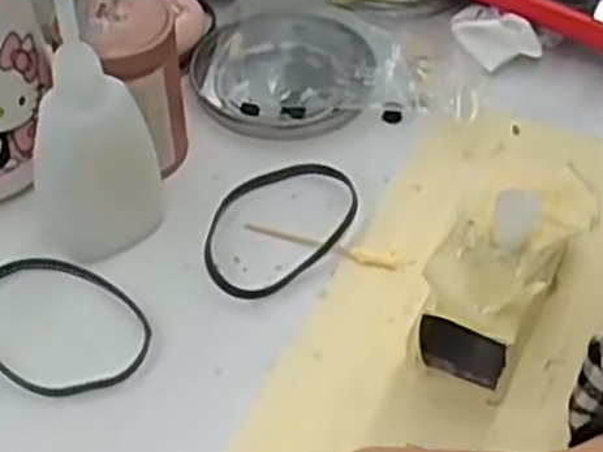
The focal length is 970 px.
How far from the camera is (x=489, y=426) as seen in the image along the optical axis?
1.006ft

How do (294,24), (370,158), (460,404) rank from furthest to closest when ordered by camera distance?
(294,24) → (370,158) → (460,404)

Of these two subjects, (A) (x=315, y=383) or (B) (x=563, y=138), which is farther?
(B) (x=563, y=138)

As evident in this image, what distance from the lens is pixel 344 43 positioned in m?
0.44

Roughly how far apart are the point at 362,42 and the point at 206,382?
18.5 centimetres

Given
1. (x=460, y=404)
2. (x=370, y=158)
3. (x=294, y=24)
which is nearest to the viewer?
(x=460, y=404)

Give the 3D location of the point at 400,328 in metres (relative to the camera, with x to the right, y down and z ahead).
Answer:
(0.034, 0.035, 0.333)

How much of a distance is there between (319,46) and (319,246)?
4.76 inches

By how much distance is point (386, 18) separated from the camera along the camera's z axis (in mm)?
446

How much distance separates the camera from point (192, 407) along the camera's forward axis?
31.2 cm

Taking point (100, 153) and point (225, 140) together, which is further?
point (225, 140)

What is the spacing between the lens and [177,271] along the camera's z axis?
35.1 cm

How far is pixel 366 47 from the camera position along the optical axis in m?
0.43

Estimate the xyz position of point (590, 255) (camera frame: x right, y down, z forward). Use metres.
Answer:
(0.105, 0.011, 0.352)

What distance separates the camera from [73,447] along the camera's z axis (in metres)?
0.30

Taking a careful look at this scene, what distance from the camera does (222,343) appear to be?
328 millimetres

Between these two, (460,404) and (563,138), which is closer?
(460,404)

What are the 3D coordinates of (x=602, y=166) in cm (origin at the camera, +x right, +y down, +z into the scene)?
(12.1, -2.4, 39.0)

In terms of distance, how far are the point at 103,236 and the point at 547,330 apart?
0.531 feet

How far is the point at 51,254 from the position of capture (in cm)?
35.5

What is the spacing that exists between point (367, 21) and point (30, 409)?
23.4 centimetres

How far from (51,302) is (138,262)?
3.4 cm

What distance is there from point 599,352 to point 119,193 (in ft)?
0.58
